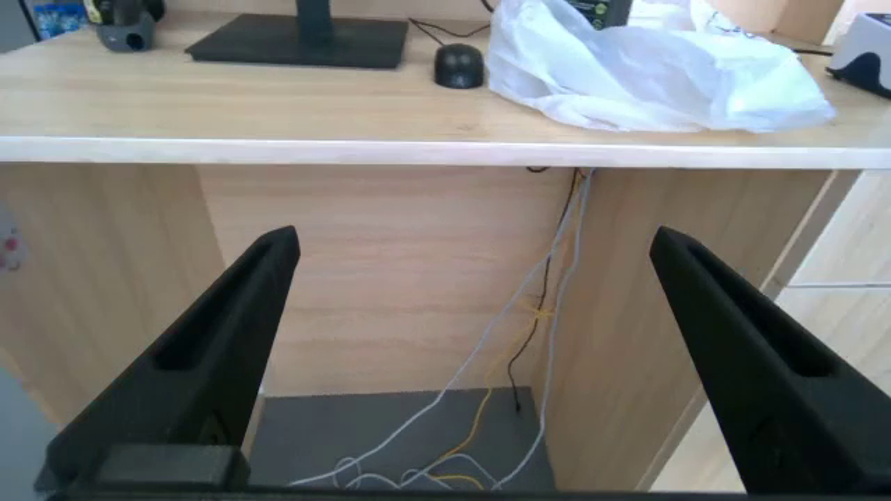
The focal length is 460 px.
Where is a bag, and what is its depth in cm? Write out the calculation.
Location: (670, 74)
Edge pixels: (487, 66), (802, 66)
Span in pixels = 802 - 487 = 315 px
Actual span ≈ 24.2 cm
Distance = focal length × actual span / span in pixels = 460 × 24.2 / 315 = 35.3 cm
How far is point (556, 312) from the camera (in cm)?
105.0
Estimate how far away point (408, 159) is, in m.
0.361
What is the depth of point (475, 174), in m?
0.869
